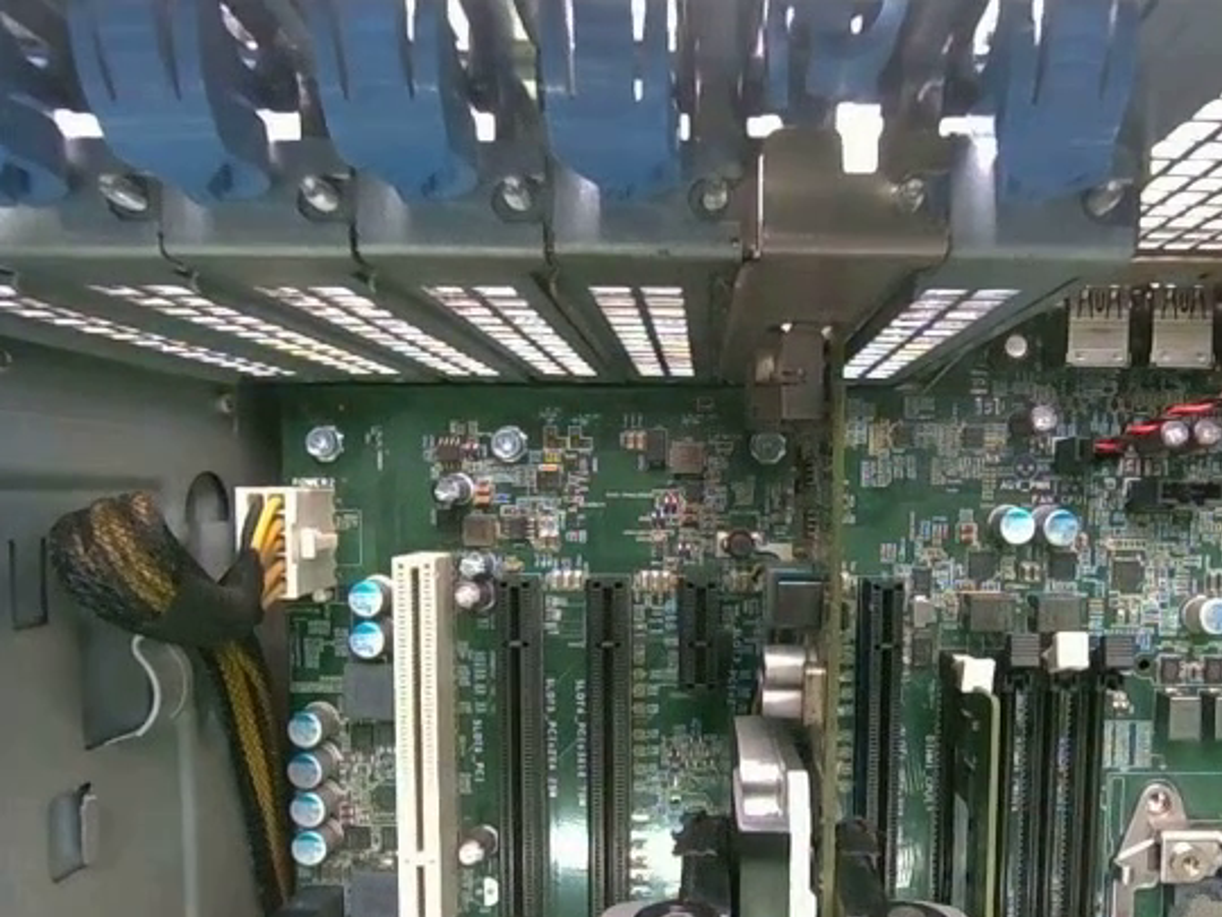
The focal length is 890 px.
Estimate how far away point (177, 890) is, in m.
0.176
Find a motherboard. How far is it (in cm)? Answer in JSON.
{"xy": [614, 476], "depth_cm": 20.2}
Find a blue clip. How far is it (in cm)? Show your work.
Location: (614, 93)
Edge pixels: (546, 105), (672, 92)
Span in pixels = √((672 - 546)² + (105 - 92)²) = 127 px
Actual span ≈ 1.1 cm
Depth = focal length · actual span / span in pixels = 890 · 1.1 / 127 = 7.7 cm
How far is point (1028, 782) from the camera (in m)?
0.205
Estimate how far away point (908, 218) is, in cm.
9.3
